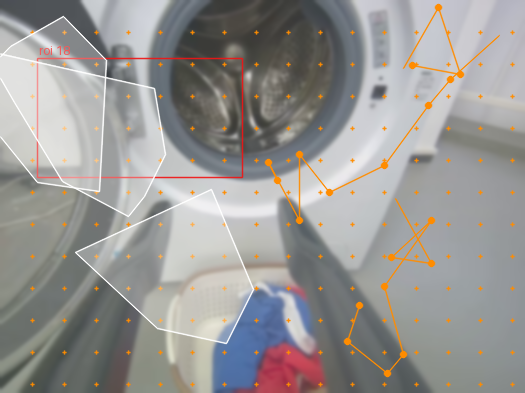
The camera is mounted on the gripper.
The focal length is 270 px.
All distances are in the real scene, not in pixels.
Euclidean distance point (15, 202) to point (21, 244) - 0.048 metres
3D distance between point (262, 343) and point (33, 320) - 0.355 metres
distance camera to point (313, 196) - 0.565 metres
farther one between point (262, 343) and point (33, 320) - point (262, 343)
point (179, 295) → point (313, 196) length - 0.326 metres
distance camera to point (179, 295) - 0.483 metres
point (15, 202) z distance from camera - 0.241 metres
